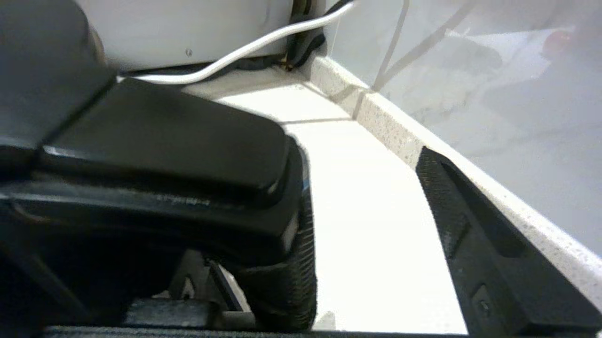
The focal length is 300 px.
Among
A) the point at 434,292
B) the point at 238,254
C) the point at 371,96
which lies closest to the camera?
the point at 238,254

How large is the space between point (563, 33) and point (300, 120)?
0.266 meters

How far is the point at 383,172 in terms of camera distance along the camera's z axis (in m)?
0.346

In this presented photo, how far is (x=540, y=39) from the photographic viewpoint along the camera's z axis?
244 millimetres

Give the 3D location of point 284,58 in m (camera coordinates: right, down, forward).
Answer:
(-0.029, -0.180, 0.481)

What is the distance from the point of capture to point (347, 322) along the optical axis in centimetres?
21.7

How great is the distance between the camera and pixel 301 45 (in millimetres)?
447

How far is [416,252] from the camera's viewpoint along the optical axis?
0.892 ft

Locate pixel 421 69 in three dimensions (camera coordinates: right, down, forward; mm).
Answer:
(132, -114, 333)

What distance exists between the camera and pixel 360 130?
15.76 inches

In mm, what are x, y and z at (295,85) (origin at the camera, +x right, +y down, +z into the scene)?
(-11, -130, 457)

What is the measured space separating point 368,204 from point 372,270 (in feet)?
0.245

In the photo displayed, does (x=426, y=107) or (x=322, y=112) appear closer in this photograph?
(x=426, y=107)

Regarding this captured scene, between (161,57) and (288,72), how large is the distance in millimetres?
189

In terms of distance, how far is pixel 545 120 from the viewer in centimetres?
25.9

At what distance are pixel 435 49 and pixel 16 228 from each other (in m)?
0.352

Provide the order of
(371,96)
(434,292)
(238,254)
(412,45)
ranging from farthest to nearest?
(371,96), (412,45), (434,292), (238,254)

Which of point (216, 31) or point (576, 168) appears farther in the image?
point (216, 31)

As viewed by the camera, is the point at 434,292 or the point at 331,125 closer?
the point at 434,292

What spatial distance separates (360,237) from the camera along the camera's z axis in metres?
0.274

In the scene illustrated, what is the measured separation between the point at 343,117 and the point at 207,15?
0.713 ft

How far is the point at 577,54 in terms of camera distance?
0.751 feet
